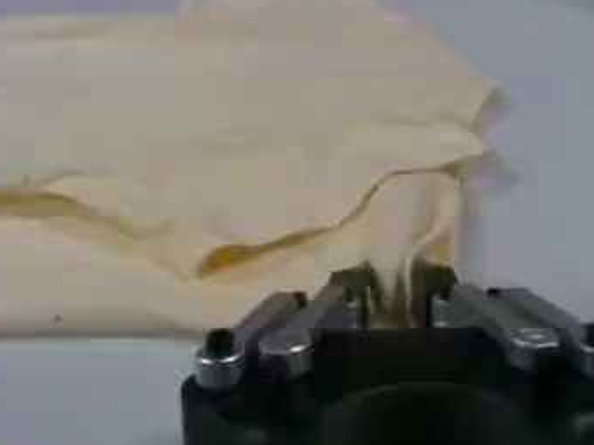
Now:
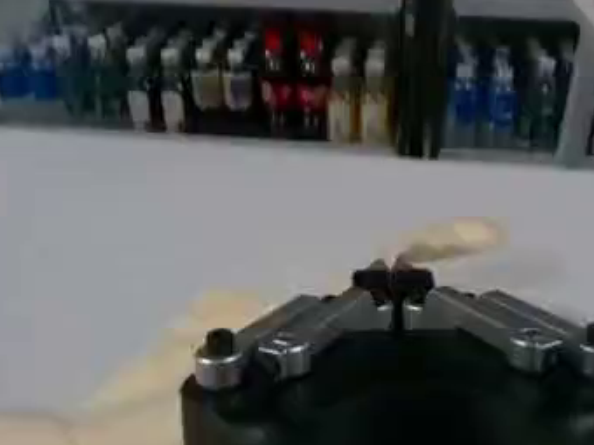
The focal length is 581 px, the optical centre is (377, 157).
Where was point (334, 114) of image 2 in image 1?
hidden
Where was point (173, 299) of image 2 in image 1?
[170, 46]
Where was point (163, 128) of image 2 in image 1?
hidden
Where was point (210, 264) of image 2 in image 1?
[191, 32]
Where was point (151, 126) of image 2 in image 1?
hidden
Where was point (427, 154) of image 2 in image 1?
hidden
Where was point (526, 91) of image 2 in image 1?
out of view
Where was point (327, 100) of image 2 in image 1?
hidden
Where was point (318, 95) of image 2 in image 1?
hidden
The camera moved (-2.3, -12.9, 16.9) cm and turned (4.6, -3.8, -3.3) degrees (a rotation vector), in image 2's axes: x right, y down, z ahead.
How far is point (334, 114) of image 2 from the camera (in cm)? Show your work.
Match in image 1: hidden, so can't triangulate
Depth ≈ 122.8 cm
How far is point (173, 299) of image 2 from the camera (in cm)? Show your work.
Match in image 1: (170, 46)
Lens distortion: small
Without the rotation = (170, 46) rotated by (-4.6, 3.8, 3.3) degrees = (220, 85)
Shift in y = 85 − 299 = -214 px
Pixels from centre = 85 − 157 = -72 px
Depth = (focal length × move down − pixels from centre × move ahead) ÷ shift = (581 × (-12.9) − (-72) × 16.9) ÷ (-214) = (-7494.9 − (-1216.8)) ÷ (-214) = -6278.1 ÷ (-214) = 29.3 cm
